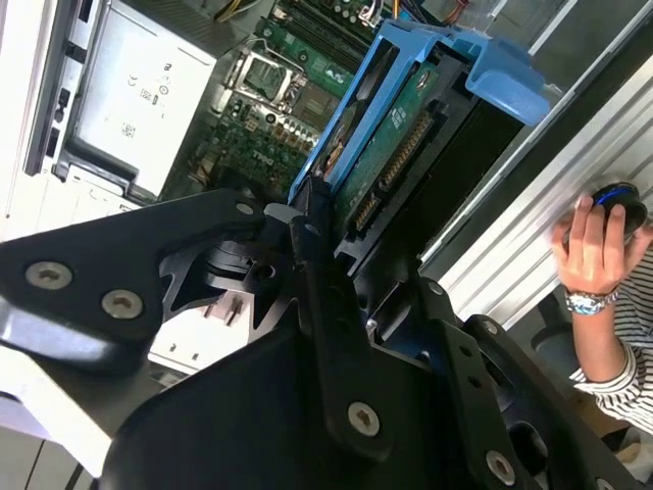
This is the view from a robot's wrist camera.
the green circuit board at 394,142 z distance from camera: 122 millimetres
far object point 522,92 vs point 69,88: Point 69,88
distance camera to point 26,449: 1163 millimetres
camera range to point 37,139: 307 millimetres
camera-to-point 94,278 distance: 70 millimetres
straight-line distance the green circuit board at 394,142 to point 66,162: 308 millimetres
